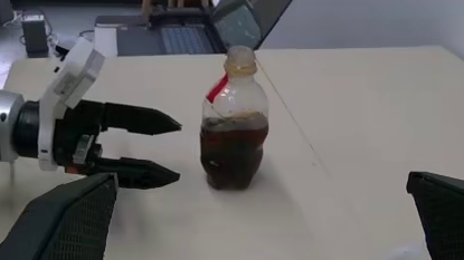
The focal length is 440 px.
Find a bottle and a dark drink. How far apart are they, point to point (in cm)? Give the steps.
Bottle: at (236, 107), depth ≈ 41.1 cm
Dark drink: at (230, 141), depth ≈ 42.2 cm
Offset in the image plane ≈ 3.1 cm
Depth offset = 42.2 − 41.1 = 1.1 cm
Distance = √(offset in the image plane² + depth offset²) = √(3.1² + 1.1²) = 3.3 cm
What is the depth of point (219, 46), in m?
1.018
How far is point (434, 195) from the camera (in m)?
0.093
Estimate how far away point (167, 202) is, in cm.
44.1
